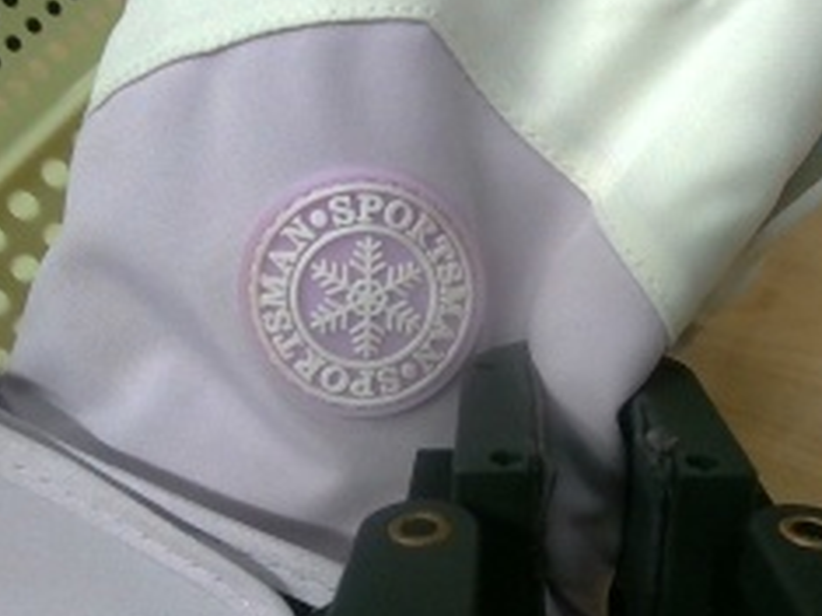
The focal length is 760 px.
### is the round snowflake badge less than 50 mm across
Yes.

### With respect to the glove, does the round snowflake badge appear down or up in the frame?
Down.

